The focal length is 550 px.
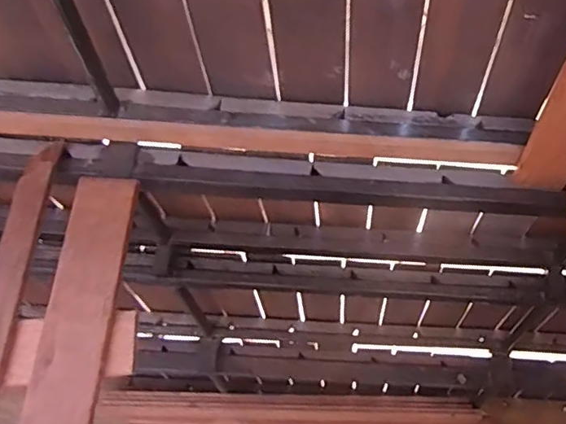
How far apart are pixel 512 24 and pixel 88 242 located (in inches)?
19.37

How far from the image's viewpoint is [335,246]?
85.6 cm

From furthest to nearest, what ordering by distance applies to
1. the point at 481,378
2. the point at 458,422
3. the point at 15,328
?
the point at 458,422 → the point at 481,378 → the point at 15,328

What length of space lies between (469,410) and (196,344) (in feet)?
2.084

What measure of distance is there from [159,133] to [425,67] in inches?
12.43

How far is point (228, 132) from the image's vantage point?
0.660 m

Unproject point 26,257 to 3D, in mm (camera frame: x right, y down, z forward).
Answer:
(-265, 49, 630)

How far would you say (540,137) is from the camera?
1.845 ft

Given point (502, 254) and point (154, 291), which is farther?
point (154, 291)

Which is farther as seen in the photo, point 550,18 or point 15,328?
point 15,328

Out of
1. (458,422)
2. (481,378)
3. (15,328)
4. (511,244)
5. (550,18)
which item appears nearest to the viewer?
(550,18)

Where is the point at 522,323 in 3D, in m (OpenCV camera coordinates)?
(0.433, 0.202, 0.942)

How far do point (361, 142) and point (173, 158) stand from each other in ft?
0.733

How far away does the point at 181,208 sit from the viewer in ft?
2.775

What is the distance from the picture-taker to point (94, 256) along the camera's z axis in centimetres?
61.9

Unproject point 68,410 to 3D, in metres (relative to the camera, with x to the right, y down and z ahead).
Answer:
(-0.197, 0.188, 0.550)

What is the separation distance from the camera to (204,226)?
86.2 cm

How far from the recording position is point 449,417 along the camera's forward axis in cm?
123.0

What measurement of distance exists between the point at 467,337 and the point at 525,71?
646mm

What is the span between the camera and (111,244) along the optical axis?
2.044ft

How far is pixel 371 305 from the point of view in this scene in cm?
105.7

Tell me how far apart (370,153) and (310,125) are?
7.7 cm
